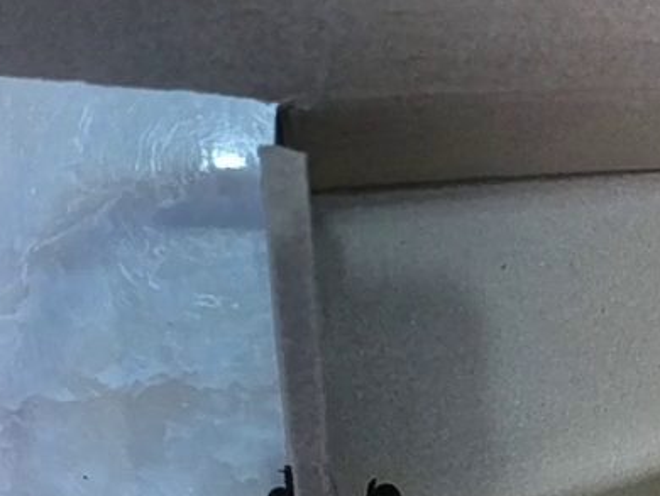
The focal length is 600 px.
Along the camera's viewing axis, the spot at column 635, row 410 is 13 cm out.
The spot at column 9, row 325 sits 13 cm from the camera.
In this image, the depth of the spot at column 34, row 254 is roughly 13 cm.
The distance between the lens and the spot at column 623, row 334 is 13 cm.
